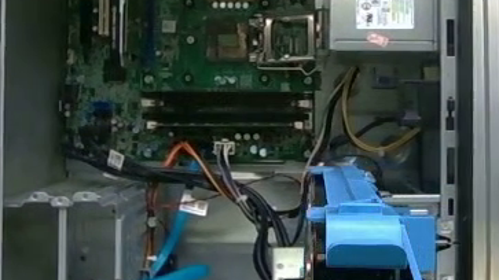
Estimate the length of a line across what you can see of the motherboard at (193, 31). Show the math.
Physical span ≈ 24.5 cm
Endpoints: (69, 25), (317, 37)
Span in the image = √((317 − 69)² + (37 − 25)²) = 248 px
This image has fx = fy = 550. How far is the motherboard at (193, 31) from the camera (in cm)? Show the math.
Depth = focal length × physical span ÷ span in the image = 550 × 24.5 ÷ 248 = 54.3 cm
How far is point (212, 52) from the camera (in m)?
0.536
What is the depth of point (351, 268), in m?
0.122
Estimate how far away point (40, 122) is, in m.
0.475
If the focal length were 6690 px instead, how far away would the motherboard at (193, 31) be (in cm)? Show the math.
Depth = focal length × physical span ÷ span in the image = 6690 × 24.5 ÷ 248 = 660.9 cm
